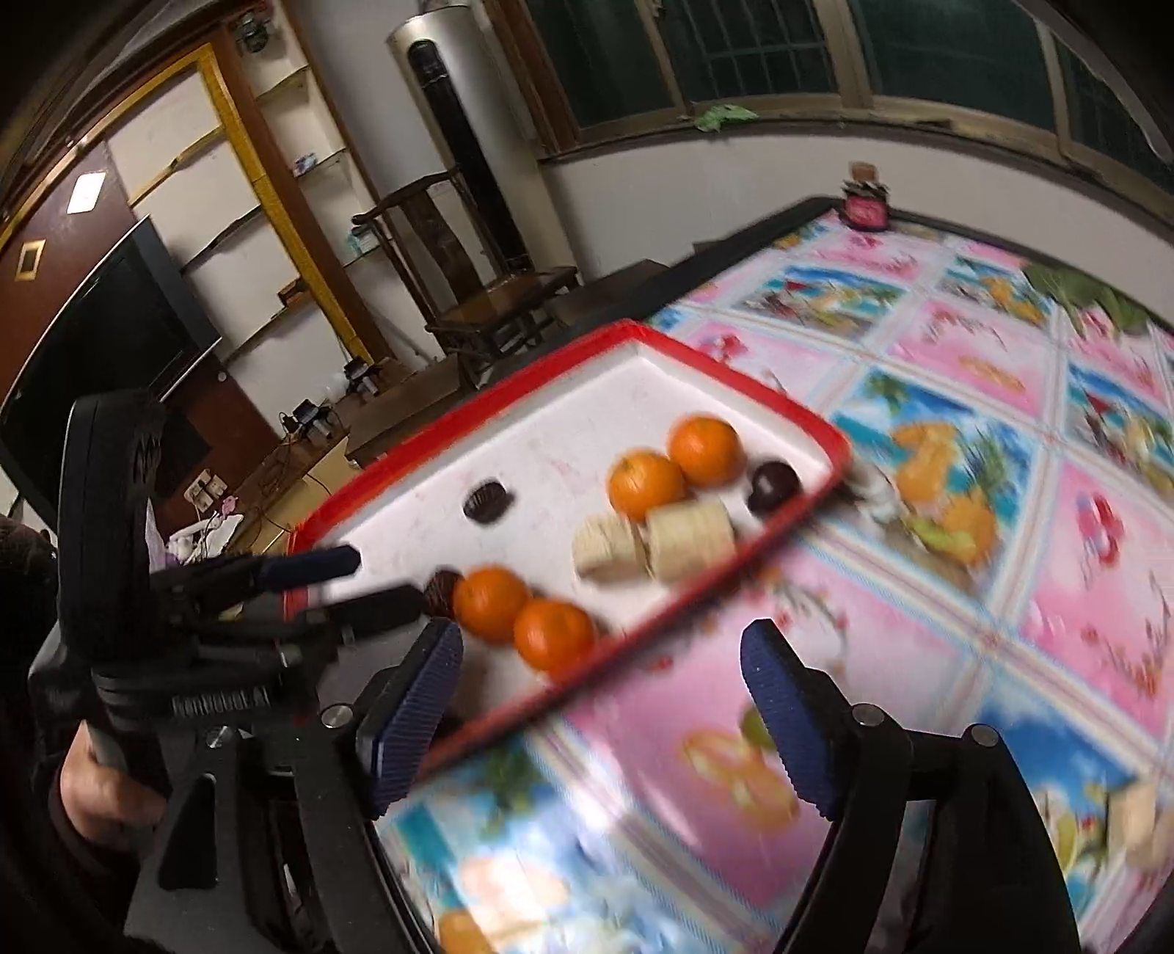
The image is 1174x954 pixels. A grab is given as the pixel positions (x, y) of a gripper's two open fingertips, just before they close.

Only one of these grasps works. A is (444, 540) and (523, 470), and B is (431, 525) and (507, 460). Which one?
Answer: A

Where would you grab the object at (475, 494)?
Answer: [[457, 518], [523, 500]]

